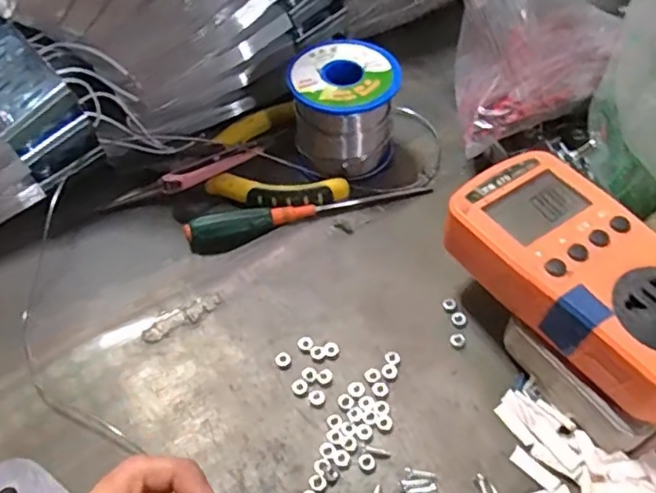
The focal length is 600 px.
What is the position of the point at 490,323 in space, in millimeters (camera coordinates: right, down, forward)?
(84, 40, 310)

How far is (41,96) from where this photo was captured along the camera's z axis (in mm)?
319

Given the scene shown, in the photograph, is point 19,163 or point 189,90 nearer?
point 19,163

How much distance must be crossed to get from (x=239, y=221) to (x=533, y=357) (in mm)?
175

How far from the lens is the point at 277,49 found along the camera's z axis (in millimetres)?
391

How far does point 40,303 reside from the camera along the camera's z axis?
323 mm

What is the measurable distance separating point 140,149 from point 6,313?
0.438 feet

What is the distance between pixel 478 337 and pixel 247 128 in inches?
7.97

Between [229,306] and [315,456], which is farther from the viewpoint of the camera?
[229,306]

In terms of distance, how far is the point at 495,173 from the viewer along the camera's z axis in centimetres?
29.1

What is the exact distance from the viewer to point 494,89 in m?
0.320

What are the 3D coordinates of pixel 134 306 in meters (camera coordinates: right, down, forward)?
(-0.104, 0.032, 0.321)

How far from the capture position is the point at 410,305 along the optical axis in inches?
12.64

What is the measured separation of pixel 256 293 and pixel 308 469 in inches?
3.97

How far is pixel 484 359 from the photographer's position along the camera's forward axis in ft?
0.982

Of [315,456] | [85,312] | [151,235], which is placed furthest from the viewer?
[151,235]

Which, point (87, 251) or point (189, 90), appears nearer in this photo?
point (87, 251)

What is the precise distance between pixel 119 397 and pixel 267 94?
225mm

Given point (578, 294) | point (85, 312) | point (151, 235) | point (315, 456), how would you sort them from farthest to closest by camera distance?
point (151, 235) → point (85, 312) → point (315, 456) → point (578, 294)

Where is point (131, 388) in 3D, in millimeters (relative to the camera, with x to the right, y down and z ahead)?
(-96, 69, 293)

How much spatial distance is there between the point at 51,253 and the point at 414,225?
212 mm

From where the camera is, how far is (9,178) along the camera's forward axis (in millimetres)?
338

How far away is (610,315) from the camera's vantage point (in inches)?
9.38
